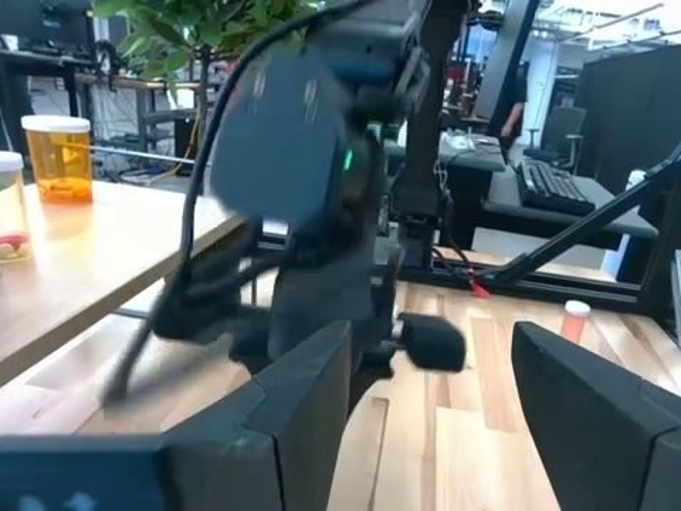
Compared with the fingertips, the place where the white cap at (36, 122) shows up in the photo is higher.
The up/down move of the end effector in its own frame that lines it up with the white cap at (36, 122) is 0.034 m up.
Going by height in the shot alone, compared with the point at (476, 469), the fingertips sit higher.
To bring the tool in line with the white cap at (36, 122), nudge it left.
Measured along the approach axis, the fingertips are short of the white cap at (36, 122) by 0.277 m.
